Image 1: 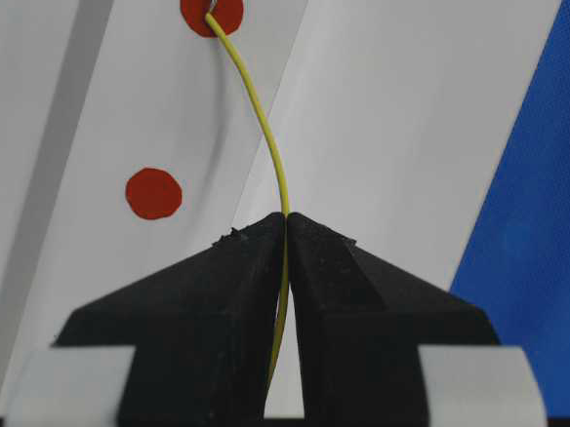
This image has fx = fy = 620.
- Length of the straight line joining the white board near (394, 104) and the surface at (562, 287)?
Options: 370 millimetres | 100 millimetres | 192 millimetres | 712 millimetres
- 100 millimetres
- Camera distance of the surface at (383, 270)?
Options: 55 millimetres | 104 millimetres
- 104 millimetres
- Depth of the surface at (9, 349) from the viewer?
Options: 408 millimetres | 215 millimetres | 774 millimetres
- 215 millimetres
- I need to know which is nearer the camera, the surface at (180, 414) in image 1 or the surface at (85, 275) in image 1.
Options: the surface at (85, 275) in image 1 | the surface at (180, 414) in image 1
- the surface at (180, 414) in image 1
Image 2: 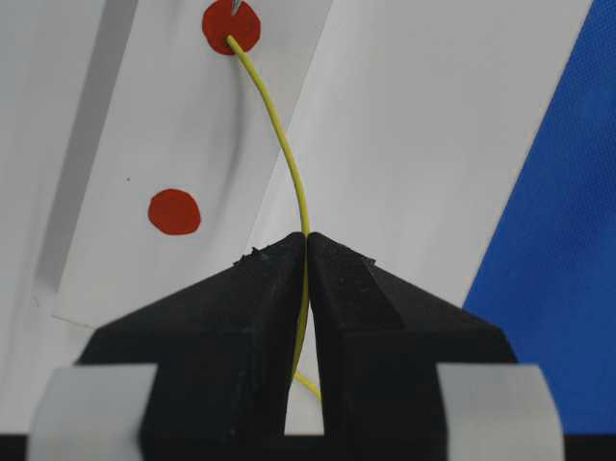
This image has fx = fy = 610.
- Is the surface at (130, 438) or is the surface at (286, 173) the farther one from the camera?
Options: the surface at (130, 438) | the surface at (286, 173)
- the surface at (286, 173)
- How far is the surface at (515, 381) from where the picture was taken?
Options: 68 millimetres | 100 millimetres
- 68 millimetres
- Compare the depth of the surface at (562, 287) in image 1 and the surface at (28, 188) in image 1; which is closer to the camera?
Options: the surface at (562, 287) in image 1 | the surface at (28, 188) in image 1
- the surface at (28, 188) in image 1
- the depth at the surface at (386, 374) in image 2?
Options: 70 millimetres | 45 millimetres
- 70 millimetres
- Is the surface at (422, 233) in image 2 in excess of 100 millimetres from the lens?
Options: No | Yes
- Yes
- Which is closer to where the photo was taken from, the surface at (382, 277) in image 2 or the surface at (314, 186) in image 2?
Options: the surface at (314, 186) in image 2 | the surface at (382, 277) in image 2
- the surface at (382, 277) in image 2
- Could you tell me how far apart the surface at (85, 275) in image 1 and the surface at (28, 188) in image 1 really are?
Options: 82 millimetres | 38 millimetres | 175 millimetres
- 38 millimetres
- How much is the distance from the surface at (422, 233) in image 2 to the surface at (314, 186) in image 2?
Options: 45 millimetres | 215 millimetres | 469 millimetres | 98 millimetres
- 45 millimetres
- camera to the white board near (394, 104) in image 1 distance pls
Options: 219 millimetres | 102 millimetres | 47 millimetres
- 219 millimetres
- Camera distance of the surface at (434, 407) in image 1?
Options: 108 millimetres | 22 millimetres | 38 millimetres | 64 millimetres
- 64 millimetres
